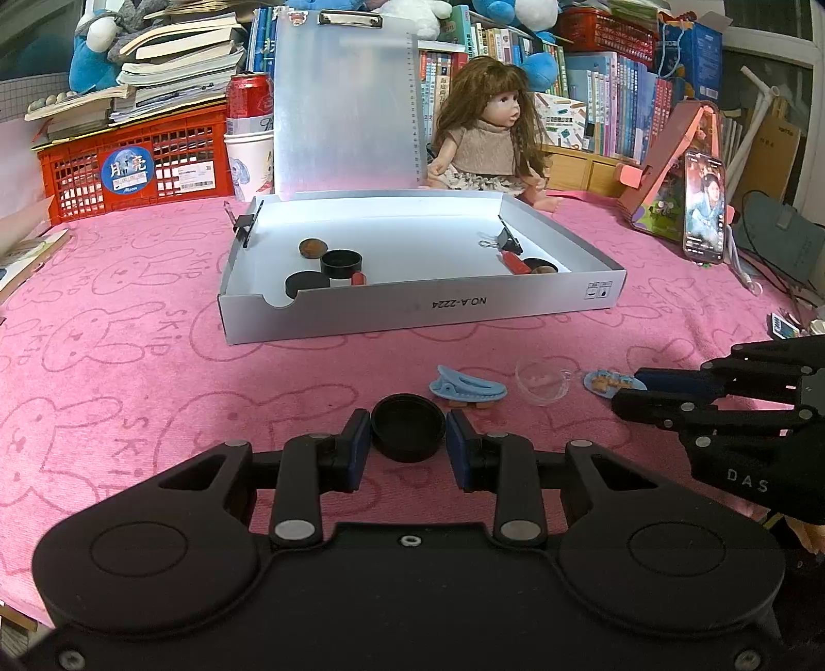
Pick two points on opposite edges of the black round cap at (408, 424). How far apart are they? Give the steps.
Physical span ≈ 3.1 cm
Edges: (408, 393), (408, 463)
Span in pixels = 463 - 393 = 70 px
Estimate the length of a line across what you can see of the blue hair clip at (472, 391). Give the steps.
Physical span ≈ 3.5 cm
Edges: (435, 380), (500, 400)
Span in pixels = √((500 - 435)² + (400 - 380)²) = 68 px
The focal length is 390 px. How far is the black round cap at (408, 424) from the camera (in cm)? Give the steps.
Depth = focal length · physical span / span in pixels = 390 · 3.1 / 70 = 17.3 cm
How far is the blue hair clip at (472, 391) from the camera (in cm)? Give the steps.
Depth = focal length · physical span / span in pixels = 390 · 3.5 / 68 = 20.1 cm
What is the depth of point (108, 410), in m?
0.16
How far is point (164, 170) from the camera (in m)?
0.47
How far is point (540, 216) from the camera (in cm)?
38.9
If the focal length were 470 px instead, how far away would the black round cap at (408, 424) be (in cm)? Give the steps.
Depth = focal length · physical span / span in pixels = 470 · 3.1 / 70 = 20.8 cm
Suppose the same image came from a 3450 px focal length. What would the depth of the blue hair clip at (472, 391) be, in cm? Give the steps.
Depth = focal length · physical span / span in pixels = 3450 · 3.5 / 68 = 177.6 cm
